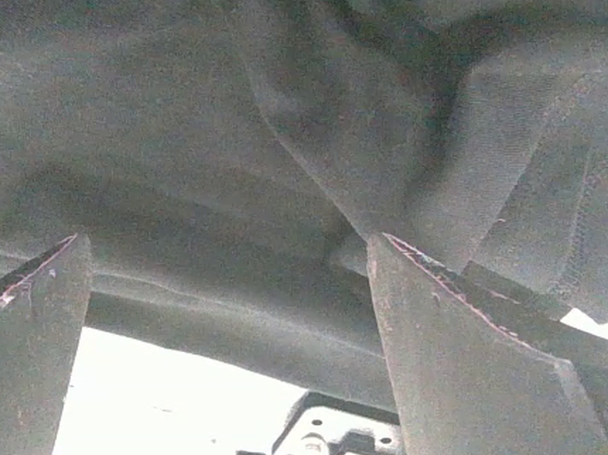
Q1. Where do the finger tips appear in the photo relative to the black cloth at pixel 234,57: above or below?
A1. below

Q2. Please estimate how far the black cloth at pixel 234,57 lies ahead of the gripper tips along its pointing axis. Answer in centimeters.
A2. 6.7 centimeters

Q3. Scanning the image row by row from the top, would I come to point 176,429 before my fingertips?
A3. no

